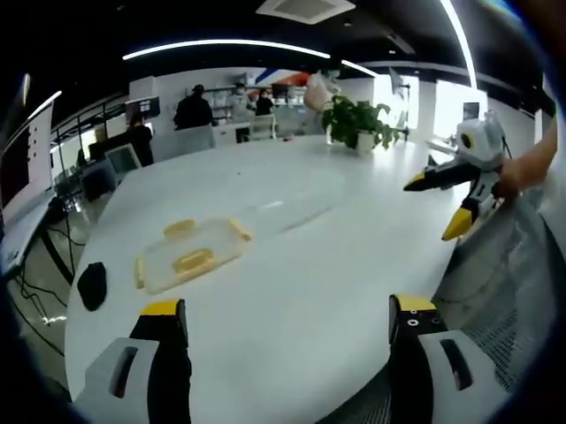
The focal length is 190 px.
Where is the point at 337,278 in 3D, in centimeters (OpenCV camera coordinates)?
(6.6, 8.7, 23.3)

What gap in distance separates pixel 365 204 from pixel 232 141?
2.90 meters

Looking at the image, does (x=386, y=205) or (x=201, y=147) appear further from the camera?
(x=201, y=147)

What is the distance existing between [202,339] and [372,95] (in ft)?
21.26

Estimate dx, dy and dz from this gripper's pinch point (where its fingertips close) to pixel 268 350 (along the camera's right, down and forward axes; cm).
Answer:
(-1.7, 8.7, 2.6)

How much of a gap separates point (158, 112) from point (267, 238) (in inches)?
122.89

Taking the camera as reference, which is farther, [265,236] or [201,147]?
[201,147]

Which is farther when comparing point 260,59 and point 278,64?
point 278,64

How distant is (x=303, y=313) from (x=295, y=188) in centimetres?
34.2

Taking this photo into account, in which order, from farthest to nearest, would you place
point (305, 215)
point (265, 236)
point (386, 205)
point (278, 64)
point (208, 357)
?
point (278, 64) → point (386, 205) → point (305, 215) → point (265, 236) → point (208, 357)

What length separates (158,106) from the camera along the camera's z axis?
205.3cm

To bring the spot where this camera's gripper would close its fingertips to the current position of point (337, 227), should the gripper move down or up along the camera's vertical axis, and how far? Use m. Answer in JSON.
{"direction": "up", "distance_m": 0.024}

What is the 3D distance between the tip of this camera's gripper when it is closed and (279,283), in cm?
11.2

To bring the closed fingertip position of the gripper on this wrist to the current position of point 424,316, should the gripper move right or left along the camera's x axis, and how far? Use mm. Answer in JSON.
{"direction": "right", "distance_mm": 72}

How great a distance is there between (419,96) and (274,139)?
5368 mm

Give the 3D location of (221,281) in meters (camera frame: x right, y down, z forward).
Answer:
(-0.089, 0.091, 0.229)

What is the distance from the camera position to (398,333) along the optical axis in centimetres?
6.4

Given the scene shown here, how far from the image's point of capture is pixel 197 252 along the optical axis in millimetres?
226

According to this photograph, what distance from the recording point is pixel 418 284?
0.672 ft

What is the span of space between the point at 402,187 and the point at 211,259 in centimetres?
54.9

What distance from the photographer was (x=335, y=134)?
2.766ft

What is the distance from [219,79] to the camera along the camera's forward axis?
378.3cm

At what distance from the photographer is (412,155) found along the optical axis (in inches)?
38.11

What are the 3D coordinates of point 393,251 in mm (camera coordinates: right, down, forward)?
(175, 63, 271)

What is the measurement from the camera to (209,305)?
19.4cm

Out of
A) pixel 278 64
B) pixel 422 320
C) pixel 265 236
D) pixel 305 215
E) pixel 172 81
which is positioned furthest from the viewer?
pixel 278 64

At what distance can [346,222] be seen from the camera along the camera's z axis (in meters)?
0.35
